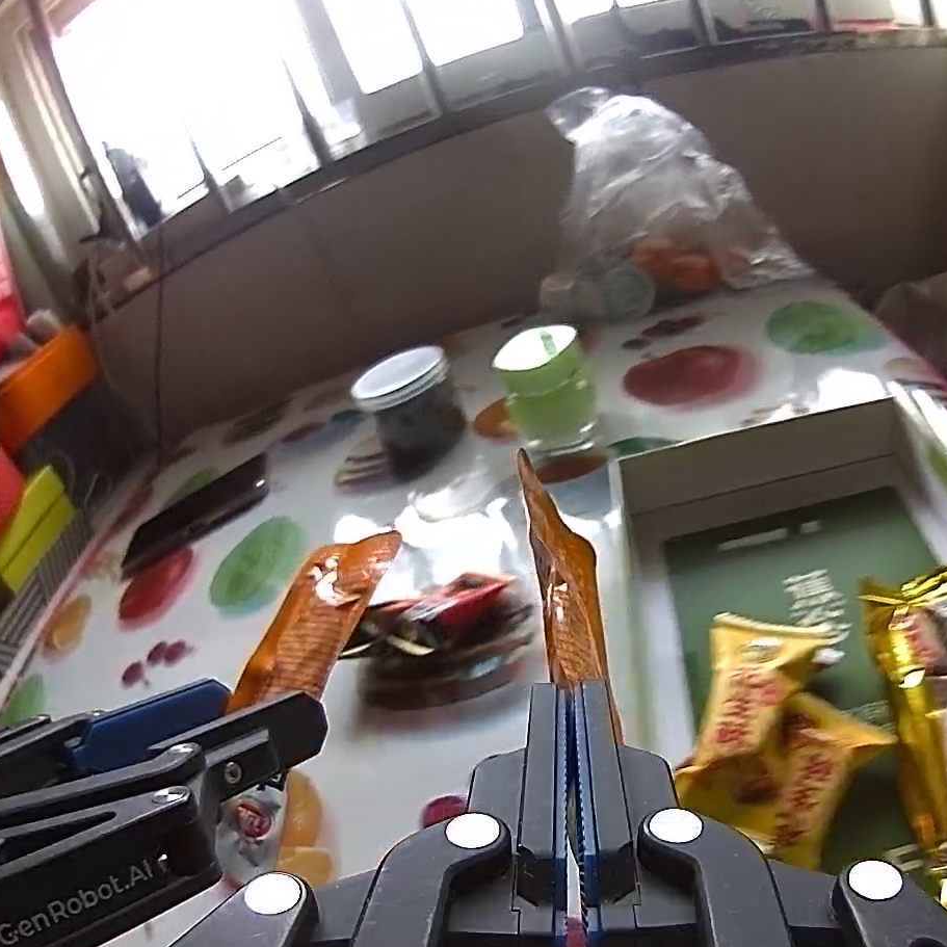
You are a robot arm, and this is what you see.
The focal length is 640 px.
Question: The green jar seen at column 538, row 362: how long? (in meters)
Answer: About 0.08 meters

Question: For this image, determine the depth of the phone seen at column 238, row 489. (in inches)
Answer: About 20 inches

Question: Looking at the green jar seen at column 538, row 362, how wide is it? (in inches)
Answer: About 2 inches

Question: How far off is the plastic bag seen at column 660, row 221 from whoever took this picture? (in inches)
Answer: About 18 inches

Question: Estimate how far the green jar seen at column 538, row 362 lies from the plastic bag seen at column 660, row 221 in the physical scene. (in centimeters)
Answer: About 20 centimeters

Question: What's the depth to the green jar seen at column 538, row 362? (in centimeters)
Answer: About 37 centimeters

